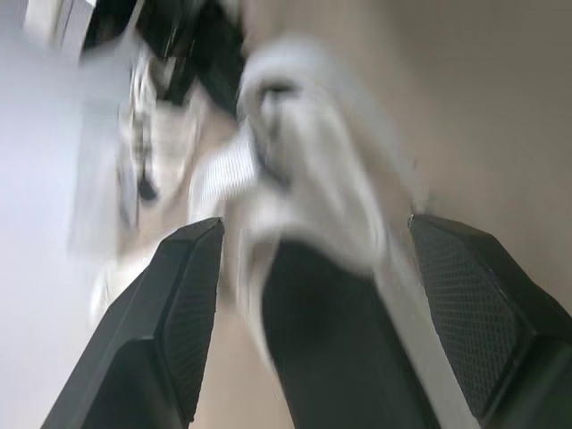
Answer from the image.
The spot at pixel <164, 249> or the spot at pixel <220, 233>, farther from camera? -> spot at pixel <220, 233>
Give the 3D distance separating the spot at pixel <193, 21> and the spot at pixel <433, 237>. (in inches) -> 7.5
Is distance camera to the spot at pixel <150, 47> smaller than 15 in? (yes/no) -> yes
How much distance separates the camera from the spot at pixel <433, 237> (inches)? -> 3.5
What depth would a depth sensor at the camera report for the spot at pixel <472, 408> (inches)? -> 2.7
How far is the spot at pixel <150, 47> to the spot at pixel <161, 37> (inches)? -> 0.4
Does the spot at pixel <193, 21> fall at a range of less than 4 in from the camera? (yes/no) -> no
